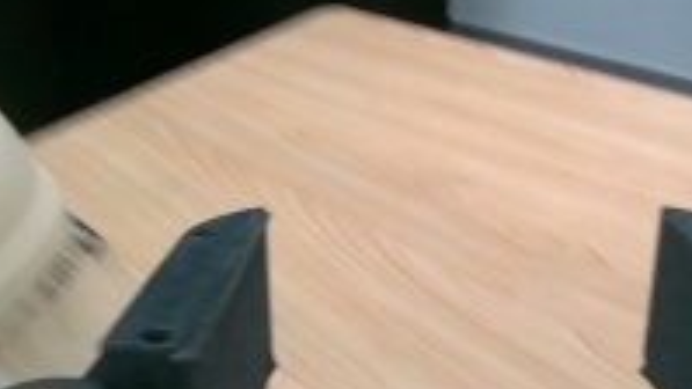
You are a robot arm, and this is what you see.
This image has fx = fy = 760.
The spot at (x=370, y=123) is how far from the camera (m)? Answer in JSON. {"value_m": 0.533}
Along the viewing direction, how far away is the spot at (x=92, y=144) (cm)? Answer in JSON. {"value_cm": 57.0}
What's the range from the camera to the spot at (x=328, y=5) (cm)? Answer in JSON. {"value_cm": 168.0}
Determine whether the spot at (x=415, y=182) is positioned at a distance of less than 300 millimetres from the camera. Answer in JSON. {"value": false}
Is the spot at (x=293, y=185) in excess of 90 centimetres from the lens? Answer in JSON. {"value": false}
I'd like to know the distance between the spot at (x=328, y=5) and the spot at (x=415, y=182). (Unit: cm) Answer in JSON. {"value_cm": 128.7}
